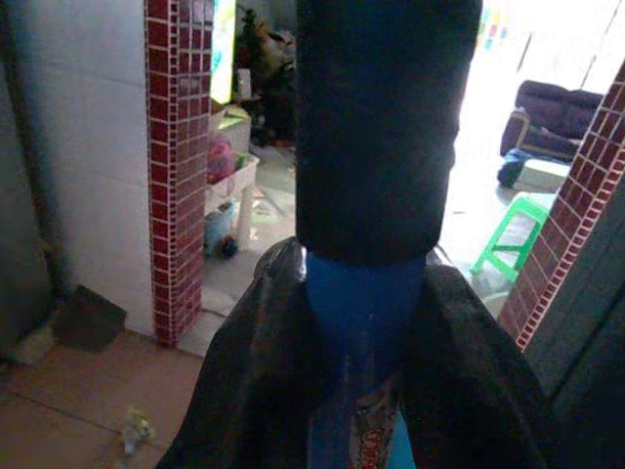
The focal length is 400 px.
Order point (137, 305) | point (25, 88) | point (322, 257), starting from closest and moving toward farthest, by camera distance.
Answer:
1. point (322, 257)
2. point (25, 88)
3. point (137, 305)

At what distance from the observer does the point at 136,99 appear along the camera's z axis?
869mm

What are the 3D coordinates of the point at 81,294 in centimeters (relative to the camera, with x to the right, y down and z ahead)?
(-67.7, 18.3, 114.8)

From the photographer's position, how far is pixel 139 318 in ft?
3.751

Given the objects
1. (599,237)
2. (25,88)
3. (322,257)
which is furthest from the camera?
(25,88)

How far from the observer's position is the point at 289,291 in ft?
0.225

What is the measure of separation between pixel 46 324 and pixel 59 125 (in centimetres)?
52.5

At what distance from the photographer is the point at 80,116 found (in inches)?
36.78

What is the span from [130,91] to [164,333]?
0.650 metres

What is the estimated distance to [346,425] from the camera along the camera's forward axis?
78 millimetres

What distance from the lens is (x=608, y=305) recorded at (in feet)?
2.686

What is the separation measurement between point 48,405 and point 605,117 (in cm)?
138.5

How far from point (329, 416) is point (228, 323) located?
0.093ft

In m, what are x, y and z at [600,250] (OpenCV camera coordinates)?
(0.567, 0.038, 0.787)

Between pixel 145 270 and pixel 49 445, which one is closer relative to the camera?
pixel 49 445

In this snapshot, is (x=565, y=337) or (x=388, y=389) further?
(x=565, y=337)

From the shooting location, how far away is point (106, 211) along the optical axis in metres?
1.022

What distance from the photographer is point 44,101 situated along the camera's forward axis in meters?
0.946

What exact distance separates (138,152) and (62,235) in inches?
15.55

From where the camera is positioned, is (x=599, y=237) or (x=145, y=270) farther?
(x=145, y=270)

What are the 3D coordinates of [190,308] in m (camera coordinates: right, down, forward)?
(-0.369, 0.230, 1.184)

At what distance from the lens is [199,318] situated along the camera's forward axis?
1.259 metres

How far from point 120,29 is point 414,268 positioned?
962 millimetres
